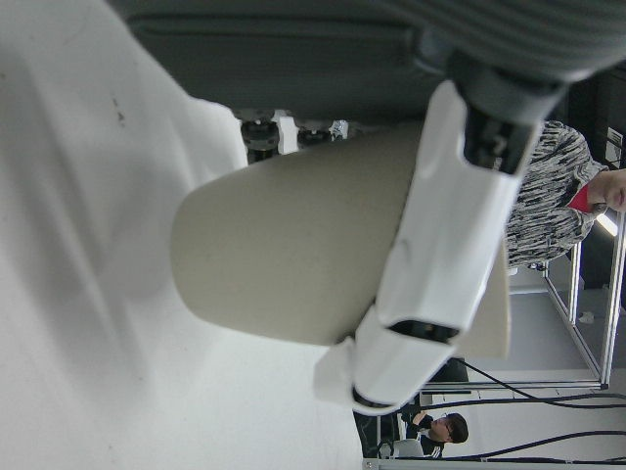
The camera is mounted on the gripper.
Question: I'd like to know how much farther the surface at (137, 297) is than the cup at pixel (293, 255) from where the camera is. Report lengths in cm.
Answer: 5.6 cm.

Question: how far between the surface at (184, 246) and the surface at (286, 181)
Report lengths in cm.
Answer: 3.9 cm.

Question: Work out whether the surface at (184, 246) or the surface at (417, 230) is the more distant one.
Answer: The surface at (184, 246).

